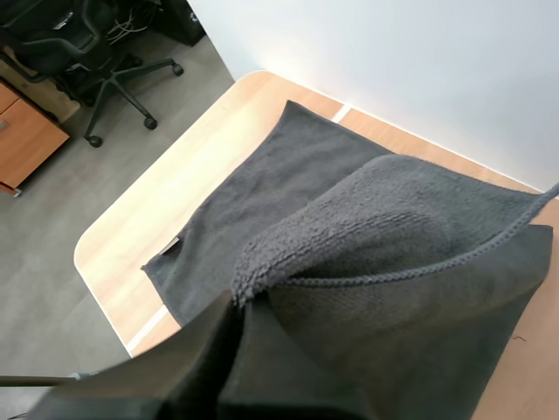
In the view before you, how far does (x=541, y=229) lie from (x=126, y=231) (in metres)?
0.537

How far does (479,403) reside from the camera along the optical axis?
0.289 meters

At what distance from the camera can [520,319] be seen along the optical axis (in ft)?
1.027

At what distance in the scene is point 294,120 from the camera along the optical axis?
0.509 meters

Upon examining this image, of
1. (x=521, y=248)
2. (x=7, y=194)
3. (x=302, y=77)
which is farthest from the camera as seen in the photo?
(x=7, y=194)

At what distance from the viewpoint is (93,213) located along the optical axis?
163.9 cm

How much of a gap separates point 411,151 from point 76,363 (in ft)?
4.716

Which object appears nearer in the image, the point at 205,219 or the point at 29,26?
the point at 205,219

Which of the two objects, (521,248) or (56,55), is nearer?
(521,248)

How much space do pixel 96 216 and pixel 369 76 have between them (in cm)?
158.7

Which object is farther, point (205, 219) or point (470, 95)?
point (205, 219)

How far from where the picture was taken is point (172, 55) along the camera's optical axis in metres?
2.042

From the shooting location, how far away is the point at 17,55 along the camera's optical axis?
150.8 centimetres

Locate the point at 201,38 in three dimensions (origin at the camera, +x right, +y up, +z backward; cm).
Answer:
(-49.3, 104.4, -201.4)

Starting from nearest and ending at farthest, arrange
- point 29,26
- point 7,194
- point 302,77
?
point 302,77 → point 29,26 → point 7,194

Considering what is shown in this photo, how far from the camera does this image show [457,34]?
278mm

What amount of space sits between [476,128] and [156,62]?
193.4 centimetres

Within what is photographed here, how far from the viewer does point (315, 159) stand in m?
0.468

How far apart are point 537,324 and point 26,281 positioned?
6.357 ft

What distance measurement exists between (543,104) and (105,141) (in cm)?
202.0

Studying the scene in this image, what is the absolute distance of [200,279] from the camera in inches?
17.34

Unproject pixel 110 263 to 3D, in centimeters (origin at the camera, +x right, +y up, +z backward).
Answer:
(-25.9, -7.6, -50.3)

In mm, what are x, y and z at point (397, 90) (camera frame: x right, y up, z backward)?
(133, 143, -393)
